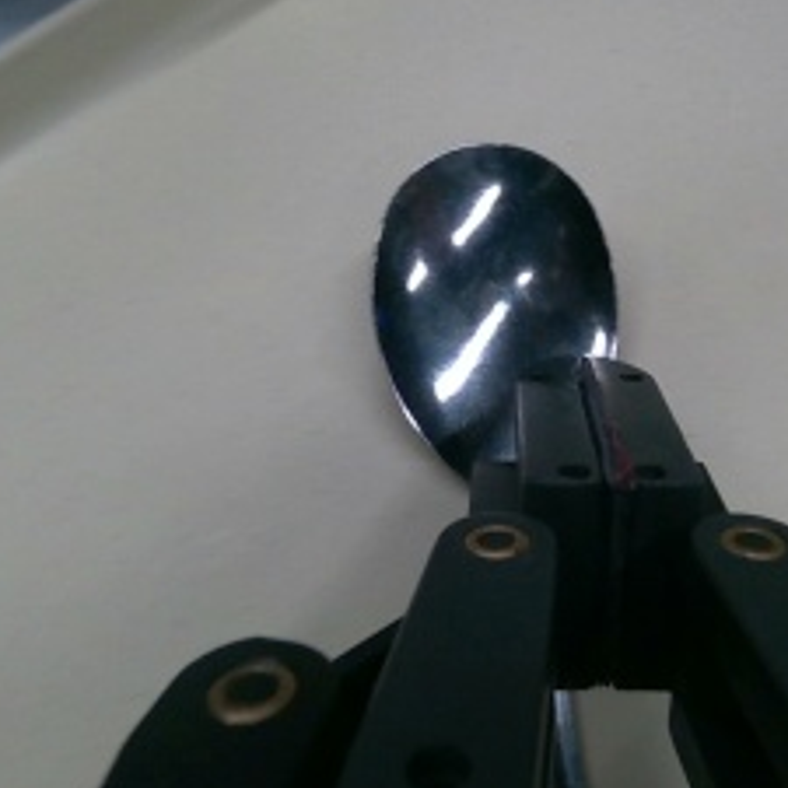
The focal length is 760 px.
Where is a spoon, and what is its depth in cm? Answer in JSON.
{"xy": [495, 302], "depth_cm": 9.9}
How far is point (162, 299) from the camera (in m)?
0.128
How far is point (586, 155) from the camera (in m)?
0.139
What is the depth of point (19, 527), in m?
0.113
